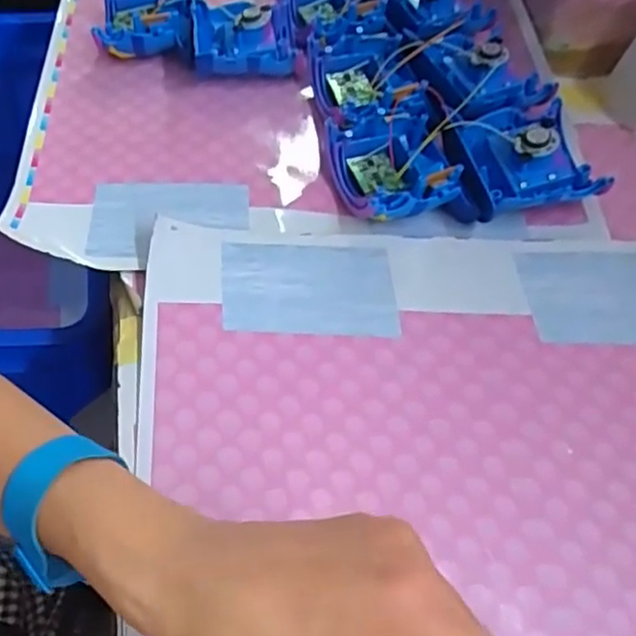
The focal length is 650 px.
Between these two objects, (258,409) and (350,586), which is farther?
(258,409)

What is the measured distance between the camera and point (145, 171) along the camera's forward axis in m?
0.470

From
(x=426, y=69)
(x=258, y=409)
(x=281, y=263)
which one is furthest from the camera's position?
(x=426, y=69)

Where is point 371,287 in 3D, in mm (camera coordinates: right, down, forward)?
(27, -19, 439)

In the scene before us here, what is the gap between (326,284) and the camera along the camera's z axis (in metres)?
0.434

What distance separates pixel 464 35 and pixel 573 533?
39.7cm

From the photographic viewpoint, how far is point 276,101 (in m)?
0.540

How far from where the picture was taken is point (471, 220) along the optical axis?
1.600 feet

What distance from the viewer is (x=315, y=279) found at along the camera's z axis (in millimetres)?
436

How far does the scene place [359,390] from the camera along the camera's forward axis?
1.286 feet

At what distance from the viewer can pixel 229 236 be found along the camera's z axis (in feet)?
1.439

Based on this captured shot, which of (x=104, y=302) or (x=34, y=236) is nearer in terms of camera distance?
(x=34, y=236)

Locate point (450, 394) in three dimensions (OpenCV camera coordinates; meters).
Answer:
(0.069, 0.045, 0.408)

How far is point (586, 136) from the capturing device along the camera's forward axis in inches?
23.12

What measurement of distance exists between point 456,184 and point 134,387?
0.821 feet

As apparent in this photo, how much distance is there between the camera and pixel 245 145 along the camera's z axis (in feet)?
1.635

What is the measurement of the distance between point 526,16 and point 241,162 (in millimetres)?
282

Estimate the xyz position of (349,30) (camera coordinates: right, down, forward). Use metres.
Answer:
(0.016, -0.227, 0.548)

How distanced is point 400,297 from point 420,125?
0.462 feet

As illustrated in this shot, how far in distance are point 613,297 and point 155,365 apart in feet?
0.965

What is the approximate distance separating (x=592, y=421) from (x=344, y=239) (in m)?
0.179

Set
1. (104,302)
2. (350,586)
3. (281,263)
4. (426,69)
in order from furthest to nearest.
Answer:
(426,69), (104,302), (281,263), (350,586)

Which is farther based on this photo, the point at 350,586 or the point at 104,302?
the point at 104,302
